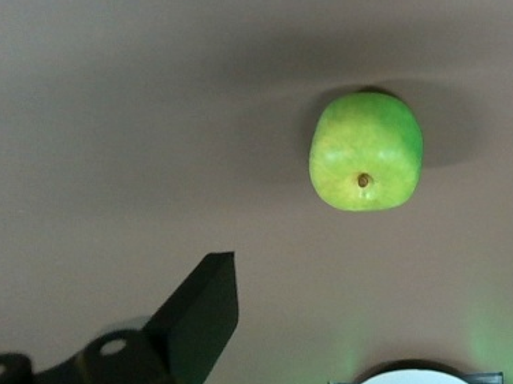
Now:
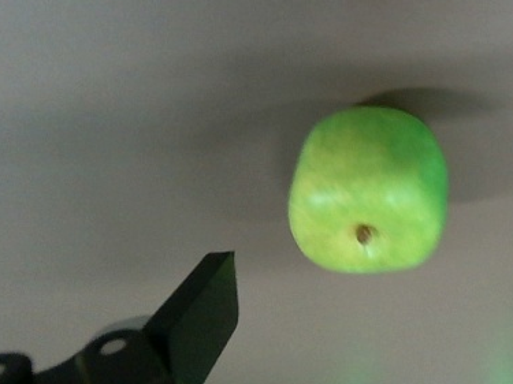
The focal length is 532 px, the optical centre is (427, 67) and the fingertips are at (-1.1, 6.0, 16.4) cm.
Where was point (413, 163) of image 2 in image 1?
[397, 129]
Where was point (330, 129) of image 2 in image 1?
[338, 107]
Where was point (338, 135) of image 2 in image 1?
[344, 111]
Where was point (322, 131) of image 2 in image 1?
[332, 108]
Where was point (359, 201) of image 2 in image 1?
[360, 155]
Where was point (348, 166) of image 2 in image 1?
[352, 131]
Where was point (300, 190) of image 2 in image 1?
[318, 149]
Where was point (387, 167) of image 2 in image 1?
[379, 132]
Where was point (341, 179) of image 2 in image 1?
[347, 141]
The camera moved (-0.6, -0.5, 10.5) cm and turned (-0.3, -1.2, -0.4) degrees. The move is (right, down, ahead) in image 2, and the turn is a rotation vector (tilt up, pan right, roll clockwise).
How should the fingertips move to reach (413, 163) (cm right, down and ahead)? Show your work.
Match in image 1: (397, 129)
Lens distortion: small
Corrected for the turn = (397, 129) rotated by (0.3, 1.2, 0.4) degrees = (408, 126)
Parallax in y = 126 - 163 = -37 px
Pixels from centre = 126 - 67 = 59 px
Depth = (focal length * move down - pixels from centre * move ahead) / parallax = (532 * (-0.5) - 59 * 10.5) / (-37) = (-266 - 619.5) / (-37) = -885.5 / (-37) = 23.9 cm
Right of the camera = (x - centre x) * depth / focal length = (413 - 427) * 23.9 / 532 = -0.6 cm
Down from the camera = (y - centre y) * depth / focal length = (163 - 67) * 23.9 / 532 = 4.3 cm
Offset = (right, down, depth) - fingertips = (-0.6, 4.3, 23.9) - (-1.1, 6.0, 16.4) = (0.5, -1.7, 7.5) cm
If I closed now, would that point be between the fingertips? no
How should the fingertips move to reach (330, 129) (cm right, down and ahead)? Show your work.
Match in image 1: (338, 107)
Lens distortion: small
Corrected for the turn = (338, 107) rotated by (0.3, 1.2, 0.4) degrees = (349, 103)
Parallax in y = 103 - 129 = -26 px
Pixels from centre = 103 - 67 = 36 px
Depth = (focal length * move down - pixels from centre * move ahead) / parallax = (532 * (-0.5) - 36 * 10.5) / (-26) = (-266 - 378) / (-26) = -644 / (-26) = 24.8 cm
Right of the camera = (x - centre x) * depth / focal length = (330 - 427) * 24.8 / 532 = -4.5 cm
Down from the camera = (y - centre y) * depth / focal length = (129 - 67) * 24.8 / 532 = 2.9 cm
Offset = (right, down, depth) - fingertips = (-4.5, 2.9, 24.8) - (-1.1, 6.0, 16.4) = (-3.4, -3.1, 8.4) cm
If I closed now, would that point be between the fingertips? no
